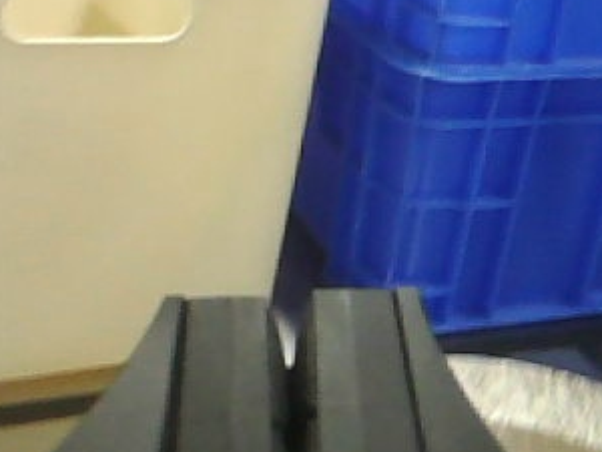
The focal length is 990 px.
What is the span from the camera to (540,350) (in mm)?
567

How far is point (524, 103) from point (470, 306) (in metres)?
0.126

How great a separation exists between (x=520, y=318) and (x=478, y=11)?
198 mm

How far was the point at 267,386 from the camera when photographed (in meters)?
0.096

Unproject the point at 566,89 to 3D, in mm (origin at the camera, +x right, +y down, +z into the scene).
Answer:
(135, -69, 503)

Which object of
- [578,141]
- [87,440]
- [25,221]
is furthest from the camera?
[578,141]

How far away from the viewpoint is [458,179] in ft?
1.693

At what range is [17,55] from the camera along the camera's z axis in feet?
1.218

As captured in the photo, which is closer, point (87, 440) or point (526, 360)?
point (87, 440)

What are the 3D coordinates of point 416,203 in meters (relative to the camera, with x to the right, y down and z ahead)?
(0.060, -0.011, 0.515)

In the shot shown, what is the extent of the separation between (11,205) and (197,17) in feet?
0.359

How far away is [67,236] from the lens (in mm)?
429

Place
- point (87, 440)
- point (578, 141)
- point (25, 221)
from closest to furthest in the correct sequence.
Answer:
1. point (87, 440)
2. point (25, 221)
3. point (578, 141)

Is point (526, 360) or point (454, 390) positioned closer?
point (454, 390)

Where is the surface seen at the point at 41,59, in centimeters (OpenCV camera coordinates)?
(-10.0, -6.4, 37.6)

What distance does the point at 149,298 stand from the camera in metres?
0.469

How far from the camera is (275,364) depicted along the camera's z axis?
0.101m

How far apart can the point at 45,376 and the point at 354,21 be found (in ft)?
0.764

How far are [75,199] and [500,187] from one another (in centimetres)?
22.8

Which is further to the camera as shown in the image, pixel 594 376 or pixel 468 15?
pixel 594 376

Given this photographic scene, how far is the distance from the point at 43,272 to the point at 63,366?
0.057 metres

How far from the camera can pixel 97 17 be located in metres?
0.642

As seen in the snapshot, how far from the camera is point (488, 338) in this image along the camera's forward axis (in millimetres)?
569
